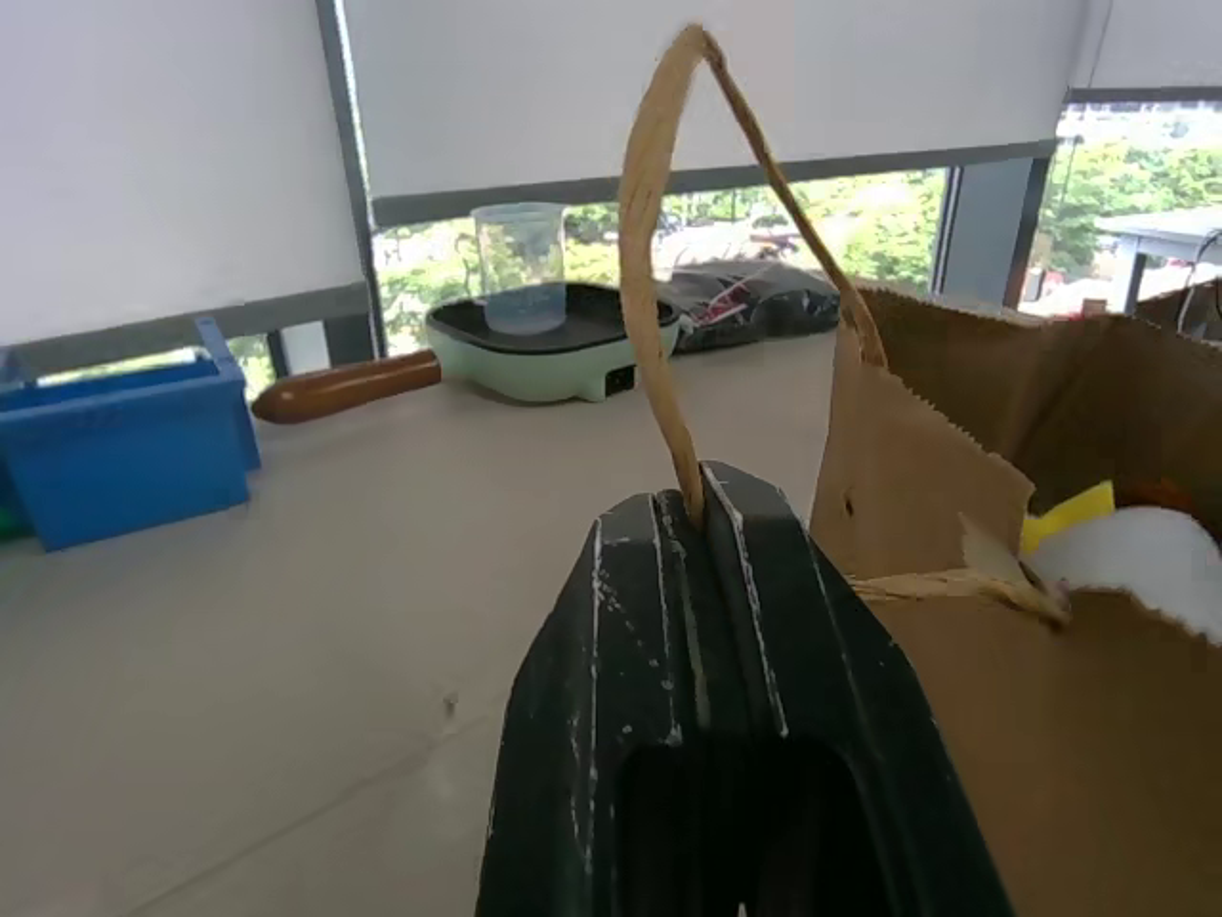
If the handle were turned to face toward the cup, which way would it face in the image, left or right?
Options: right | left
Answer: right
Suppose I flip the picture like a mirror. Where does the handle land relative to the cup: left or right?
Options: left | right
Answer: right
